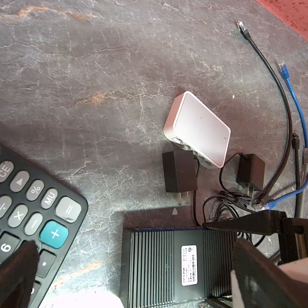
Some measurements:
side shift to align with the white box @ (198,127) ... Right: 9.4 cm.
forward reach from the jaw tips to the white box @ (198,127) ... 19.6 cm.
